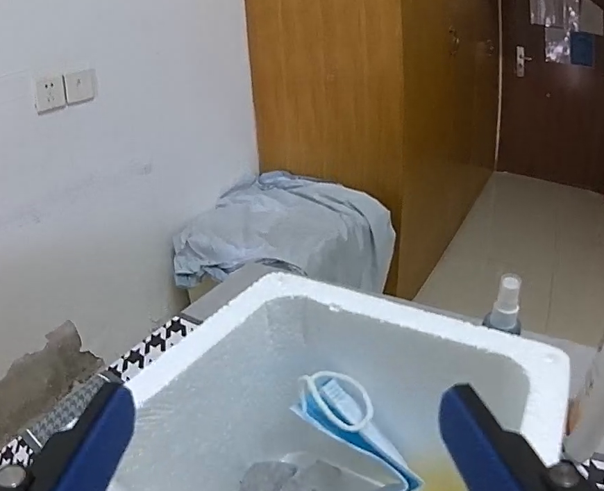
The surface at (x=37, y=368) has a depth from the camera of 0.98 m.
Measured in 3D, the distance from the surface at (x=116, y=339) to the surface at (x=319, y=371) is 1.17 m.
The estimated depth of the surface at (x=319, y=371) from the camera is 0.25 m.
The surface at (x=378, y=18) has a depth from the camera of 1.18 m.
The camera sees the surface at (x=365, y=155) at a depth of 1.42 m.
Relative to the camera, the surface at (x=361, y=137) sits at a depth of 1.40 m.
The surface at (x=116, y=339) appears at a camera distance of 1.23 m.
